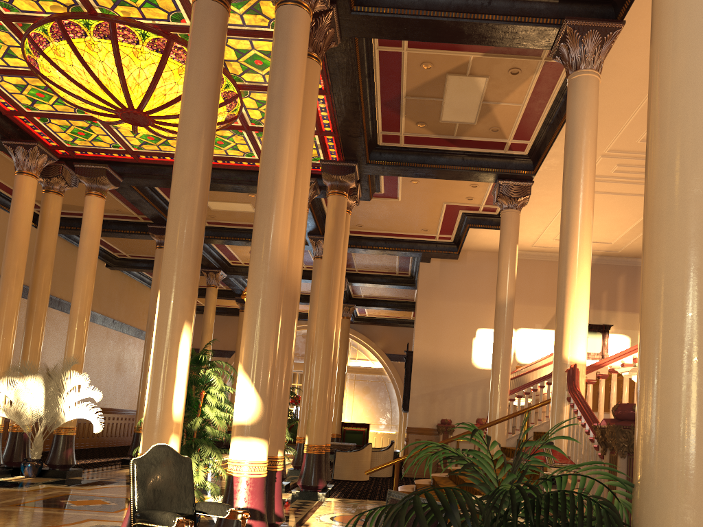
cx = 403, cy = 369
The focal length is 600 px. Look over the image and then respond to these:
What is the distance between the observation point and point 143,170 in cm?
1185

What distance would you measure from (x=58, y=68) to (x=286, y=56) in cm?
432

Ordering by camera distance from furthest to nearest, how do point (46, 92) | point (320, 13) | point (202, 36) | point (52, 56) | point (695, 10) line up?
point (46, 92), point (52, 56), point (320, 13), point (202, 36), point (695, 10)

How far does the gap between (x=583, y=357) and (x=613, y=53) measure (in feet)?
14.1

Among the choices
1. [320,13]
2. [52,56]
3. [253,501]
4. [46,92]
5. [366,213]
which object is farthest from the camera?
[366,213]

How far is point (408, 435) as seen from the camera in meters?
16.1

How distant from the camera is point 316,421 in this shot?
10.2m

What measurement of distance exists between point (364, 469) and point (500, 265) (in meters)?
5.80

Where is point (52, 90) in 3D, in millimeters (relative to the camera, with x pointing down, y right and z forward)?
(-4234, -5310, 9057)

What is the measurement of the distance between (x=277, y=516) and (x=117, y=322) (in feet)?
55.6

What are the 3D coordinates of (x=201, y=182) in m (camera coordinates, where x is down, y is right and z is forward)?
(-1.79, -1.91, 5.70)

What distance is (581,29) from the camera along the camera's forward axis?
6.58 m

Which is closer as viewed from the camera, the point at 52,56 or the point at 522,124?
the point at 52,56

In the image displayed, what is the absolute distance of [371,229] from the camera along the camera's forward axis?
49.2ft

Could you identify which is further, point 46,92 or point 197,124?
point 46,92

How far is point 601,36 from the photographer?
6.59 m

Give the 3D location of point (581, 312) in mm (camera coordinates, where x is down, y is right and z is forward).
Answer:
(-613, 1954, 6391)

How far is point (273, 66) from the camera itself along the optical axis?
5787mm

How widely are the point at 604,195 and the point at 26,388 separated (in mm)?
11491

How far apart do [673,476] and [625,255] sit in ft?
50.5

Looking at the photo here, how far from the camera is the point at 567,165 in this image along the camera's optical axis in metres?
6.64

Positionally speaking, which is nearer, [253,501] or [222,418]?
[253,501]

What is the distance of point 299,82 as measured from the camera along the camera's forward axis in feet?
19.1
